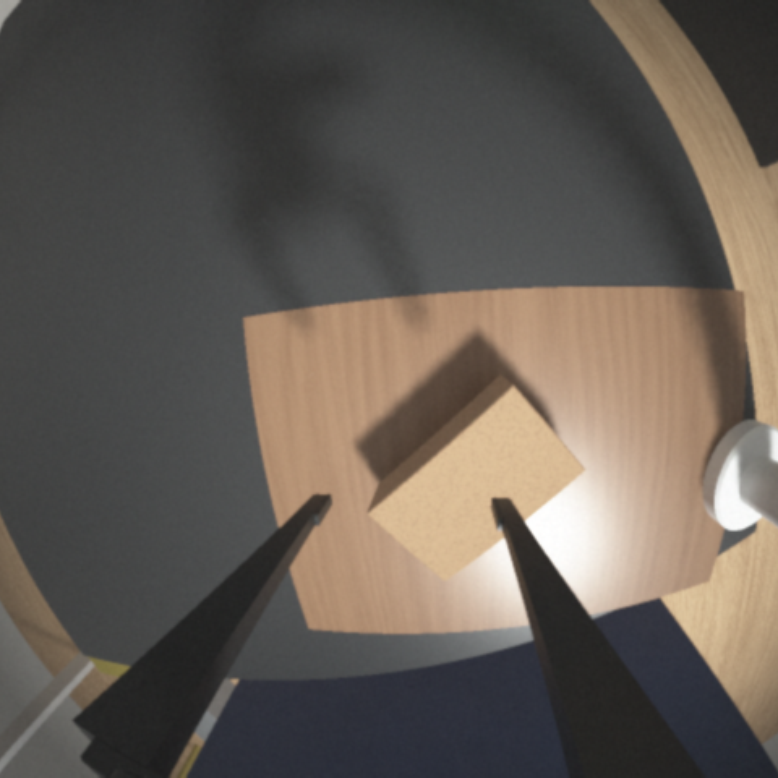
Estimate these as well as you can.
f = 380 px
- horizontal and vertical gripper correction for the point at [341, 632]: left by 69 mm, down by 181 mm
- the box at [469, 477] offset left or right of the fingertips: right by 27 mm
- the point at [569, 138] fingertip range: 241 mm
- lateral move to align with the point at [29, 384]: left by 432 mm
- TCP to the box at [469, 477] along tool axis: 56 mm
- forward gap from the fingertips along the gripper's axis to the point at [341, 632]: 101 mm
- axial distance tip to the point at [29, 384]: 103 mm
